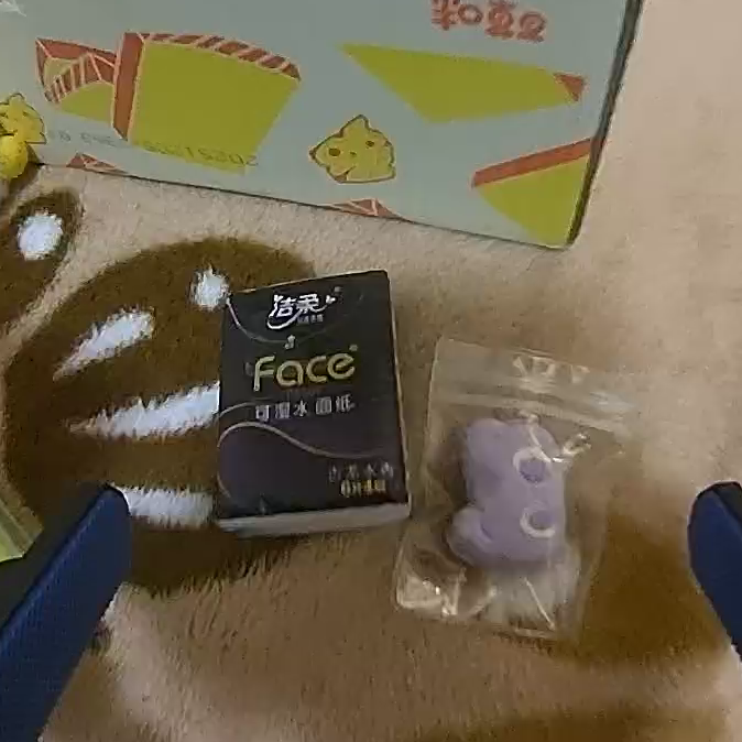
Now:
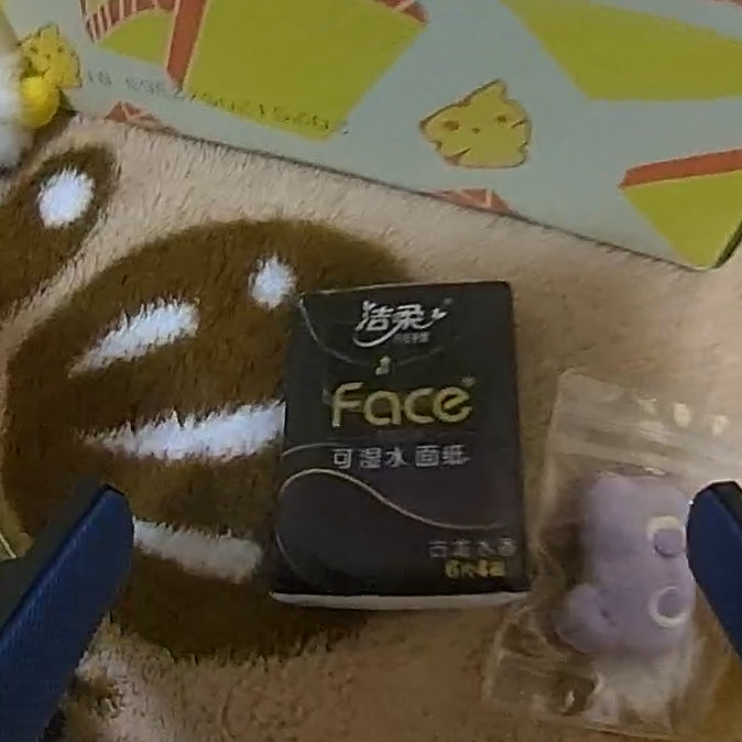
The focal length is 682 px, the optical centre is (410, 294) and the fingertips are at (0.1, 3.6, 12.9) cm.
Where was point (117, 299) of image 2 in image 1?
[88, 314]
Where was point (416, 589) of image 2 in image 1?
[322, 506]
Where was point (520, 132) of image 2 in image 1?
[386, 153]
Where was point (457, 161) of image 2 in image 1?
[344, 179]
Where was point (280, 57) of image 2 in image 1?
[198, 111]
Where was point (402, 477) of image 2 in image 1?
[306, 423]
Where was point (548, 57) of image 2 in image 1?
[393, 94]
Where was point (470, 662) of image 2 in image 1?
[382, 575]
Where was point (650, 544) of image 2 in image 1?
[517, 471]
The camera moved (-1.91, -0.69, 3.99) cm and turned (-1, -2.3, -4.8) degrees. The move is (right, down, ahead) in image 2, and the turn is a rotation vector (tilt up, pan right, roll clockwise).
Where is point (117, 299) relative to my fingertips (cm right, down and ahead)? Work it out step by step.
In image 1: (88, 314)
Lens distortion: significant, but it mostly cancels in the depth
With the camera's turn undone = (88, 314) rotated by (1, 2.3, 4.8) degrees = (121, 276)
Disparity in y = 276 - 299 = -23 px
Pixels from centre = 276 - 294 = -18 px
Depth = (focal length * move down - pixels from centre * move ahead) / disparity = (682 * (-0.69) - (-18) * 3.99) / (-23) = (-470.58 - (-71.82)) / (-23) = -398.76 / (-23) = 17.3 cm
Right of the camera ~ -8.0 cm
Down from the camera ~ 0.1 cm
Offset = (right, down, depth) - fingertips = (-8.0, 0.1, 17.3) - (0.1, 3.6, 12.9) = (-8.1, -3.5, 4.4) cm
Between the fingers? no
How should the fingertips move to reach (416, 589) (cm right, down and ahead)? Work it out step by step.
In image 1: (322, 506)
Lens distortion: significant, but it mostly cancels in the depth
With the camera's turn undone = (322, 506) rotated by (1, 2.3, 4.8) degrees = (333, 485)
Disparity in y = 485 - 589 = -104 px
Pixels from centre = 485 - 294 = 191 px
Depth = (focal length * move down - pixels from centre * move ahead) / disparity = (682 * (-0.69) - 191 * 3.99) / (-104) = (-470.58 - 762.09) / (-104) = -1232.67 / (-104) = 11.9 cm
Right of the camera ~ 0.1 cm
Down from the camera ~ 5.5 cm
Offset = (right, down, depth) - fingertips = (0.1, 5.5, 11.9) - (0.1, 3.6, 12.9) = (0.0, 1.9, -1.0) cm
Between the fingers? maybe
